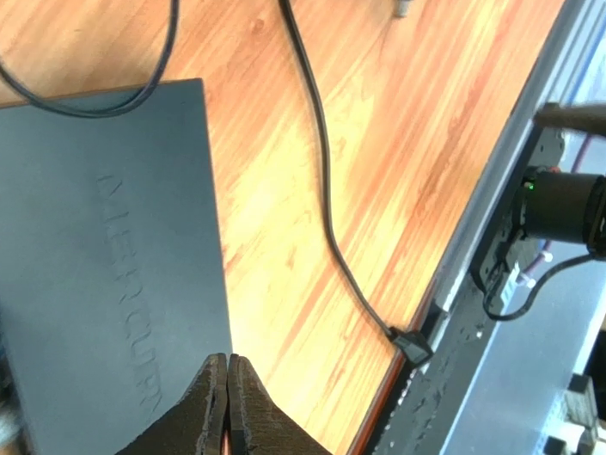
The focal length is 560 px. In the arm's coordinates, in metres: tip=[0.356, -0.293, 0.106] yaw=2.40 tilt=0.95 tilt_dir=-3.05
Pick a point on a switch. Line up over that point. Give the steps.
Switch: pixel (84, 245)
Where the gripper would land: (98, 323)
Gap right in the picture ≈ -0.005 m
Gap up in the picture ≈ 0.028 m
Picture right, in the arm's axes = (cos(yaw), sin(yaw)) = (cos(2.40), sin(2.40)) = (-0.737, 0.675)
Picture up, in the arm's axes = (-sin(yaw), cos(yaw)) = (-0.675, -0.737)
Move = gap right * picture right + gap up * picture up = -0.005 * (-0.737, 0.675) + 0.028 * (-0.675, -0.737) = (-0.015, -0.024) m
Goal = tip + move = (0.356, -0.293) + (-0.015, -0.024) = (0.341, -0.317) m
Length of the move = sqrt((-0.015)^2 + (-0.024)^2) = 0.028 m
Lined up to begin with (within 0.02 m)? 0.028 >= 0.02, so no
